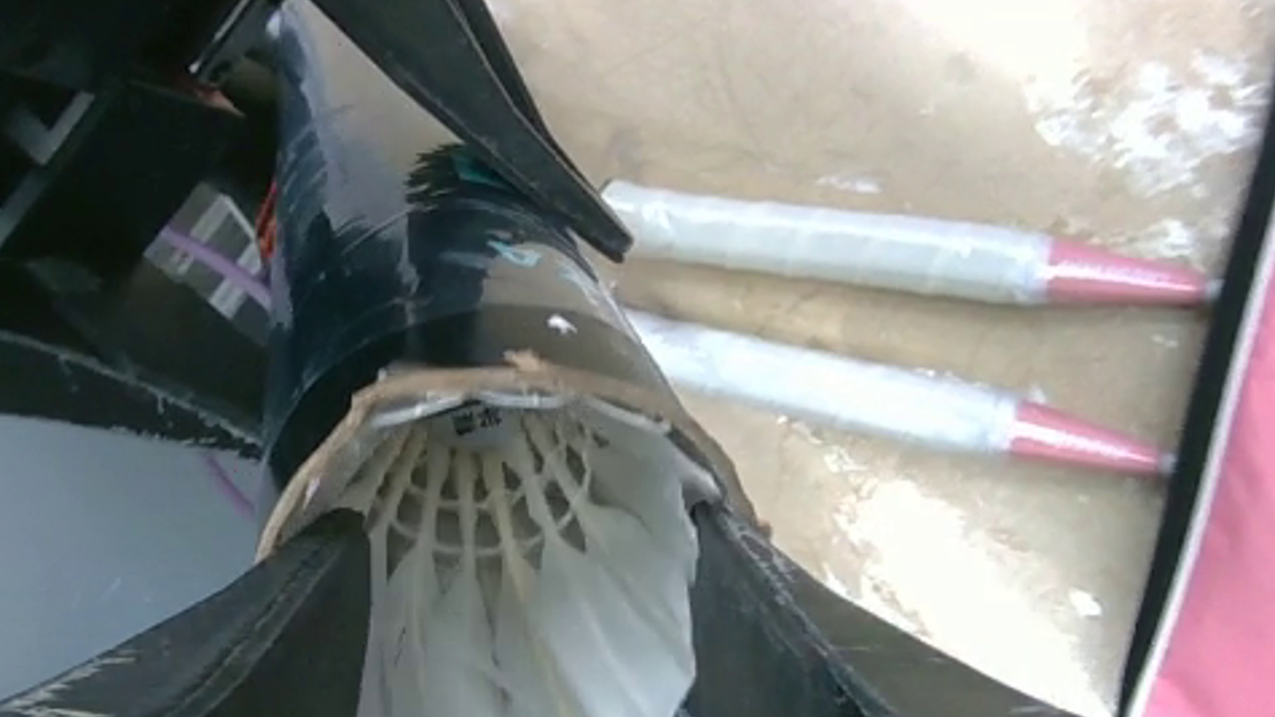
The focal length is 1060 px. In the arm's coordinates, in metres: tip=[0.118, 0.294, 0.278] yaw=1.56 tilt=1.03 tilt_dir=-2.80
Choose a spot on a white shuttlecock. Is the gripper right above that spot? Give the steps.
White shuttlecock: pixel (532, 546)
Spot straight below the gripper: (569, 525)
Gap right in the image ≈ -0.005 m
Gap up in the image ≈ -0.003 m
Image right, in the arm's axes = (cos(yaw), sin(yaw)) = (cos(1.56), sin(1.56)) = (0.011, 1.000)
Image up, in the arm's axes = (-sin(yaw), cos(yaw)) = (-1.000, 0.011)
Move = gap right * image right + gap up * image up = -0.005 * (0.011, 1.000) + (-0.003) * (-1.000, 0.011) = (0.003, -0.005) m
New position = tip + move = (0.118, 0.294) + (0.003, -0.005) = (0.121, 0.289) m
Length of the move = sqrt(0.003^2 + (-0.005)^2) = 0.006 m
Lined up (within 0.02 m)? 0.006 < 0.02, so yes
